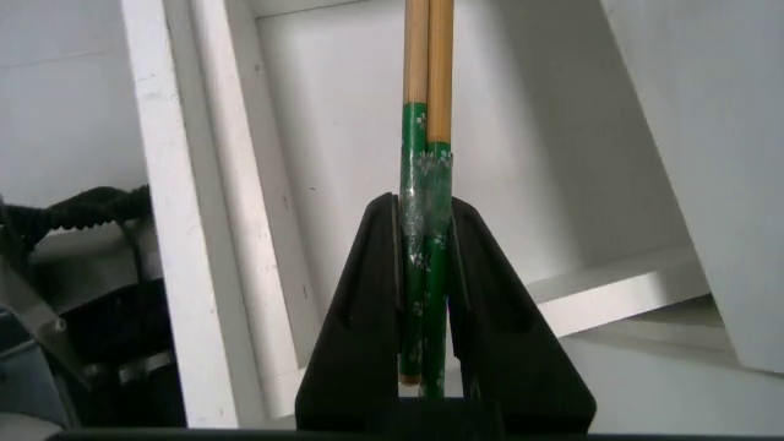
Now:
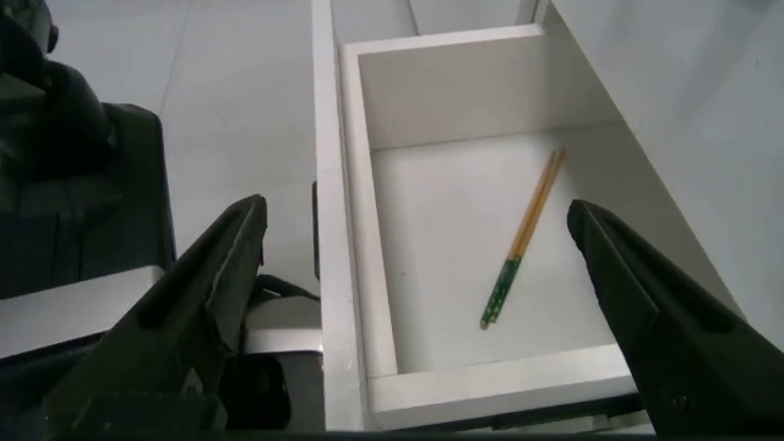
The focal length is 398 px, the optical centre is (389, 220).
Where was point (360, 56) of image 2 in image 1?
out of view
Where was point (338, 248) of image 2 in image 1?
[186, 218]
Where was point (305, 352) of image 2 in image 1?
hidden
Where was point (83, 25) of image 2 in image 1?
out of view
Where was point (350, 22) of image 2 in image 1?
out of view
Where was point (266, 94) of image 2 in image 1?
out of view
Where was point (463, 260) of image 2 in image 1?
[378, 168]
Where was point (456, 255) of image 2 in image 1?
[369, 162]
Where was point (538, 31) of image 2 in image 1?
out of view
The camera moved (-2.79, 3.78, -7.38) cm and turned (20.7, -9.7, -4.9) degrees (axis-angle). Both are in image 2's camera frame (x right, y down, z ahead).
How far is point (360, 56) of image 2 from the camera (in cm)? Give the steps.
In image 1: out of view, so can't triangulate
Depth ≈ 38.2 cm
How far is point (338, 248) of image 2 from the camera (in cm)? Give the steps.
In image 1: (186, 218)
Lens distortion: small
Corrected for the turn = (186, 218) rotated by (-20.7, 9.7, 4.9) degrees = (251, 348)
Disparity in y = 348 - 248 = 100 px
Pixels from centre = 348 - 220 = 128 px
Depth = (focal length · move down - pixels from centre · move ahead) / disparity = (398 · 3.78 - 128 · (-7.38)) / 100 = (1504.44 - (-944.64)) / 100 = 2449.08 / 100 = 24.5 cm
